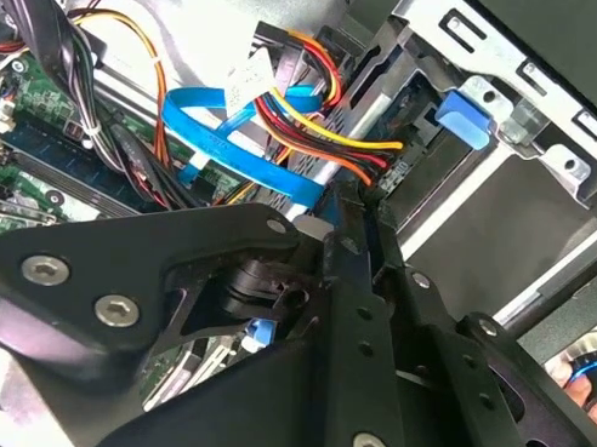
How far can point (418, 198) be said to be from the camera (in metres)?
0.161

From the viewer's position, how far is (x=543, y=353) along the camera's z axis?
6.53 inches

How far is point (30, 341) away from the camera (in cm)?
6.6

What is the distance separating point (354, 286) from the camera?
0.097 meters

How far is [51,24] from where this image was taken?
17.1cm

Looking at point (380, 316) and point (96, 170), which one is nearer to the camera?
point (380, 316)

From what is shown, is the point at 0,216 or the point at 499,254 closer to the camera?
the point at 499,254

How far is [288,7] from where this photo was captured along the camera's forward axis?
274 millimetres

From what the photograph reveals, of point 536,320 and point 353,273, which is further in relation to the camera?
point 536,320

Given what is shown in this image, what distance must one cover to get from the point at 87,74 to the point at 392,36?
132mm

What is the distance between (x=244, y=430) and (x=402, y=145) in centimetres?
10.4

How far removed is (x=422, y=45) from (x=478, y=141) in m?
0.039

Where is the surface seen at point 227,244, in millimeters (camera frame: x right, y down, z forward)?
(-14, 4, 98)

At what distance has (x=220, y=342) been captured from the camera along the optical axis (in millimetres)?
375

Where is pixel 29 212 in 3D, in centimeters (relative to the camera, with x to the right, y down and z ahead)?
(-17.7, -0.7, 32.5)

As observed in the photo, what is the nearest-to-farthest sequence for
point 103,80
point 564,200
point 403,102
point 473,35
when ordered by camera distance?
point 473,35
point 403,102
point 564,200
point 103,80

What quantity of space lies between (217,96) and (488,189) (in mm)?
144

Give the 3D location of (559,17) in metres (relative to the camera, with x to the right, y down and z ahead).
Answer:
(0.061, -0.048, 0.111)

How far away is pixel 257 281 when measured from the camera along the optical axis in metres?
0.108

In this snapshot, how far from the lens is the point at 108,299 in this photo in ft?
0.235

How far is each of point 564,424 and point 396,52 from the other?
0.131 metres

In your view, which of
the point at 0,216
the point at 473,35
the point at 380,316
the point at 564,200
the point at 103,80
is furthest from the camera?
the point at 0,216

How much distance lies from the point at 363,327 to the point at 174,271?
0.115 ft
